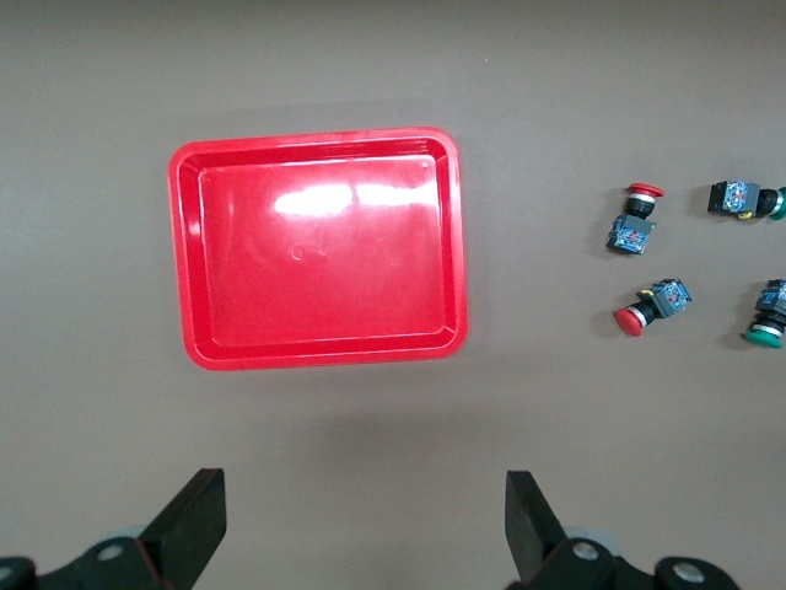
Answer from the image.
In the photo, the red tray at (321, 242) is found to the left of the gripper.
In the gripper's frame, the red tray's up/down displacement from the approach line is 95 millimetres up.
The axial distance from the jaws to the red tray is 415 millimetres.
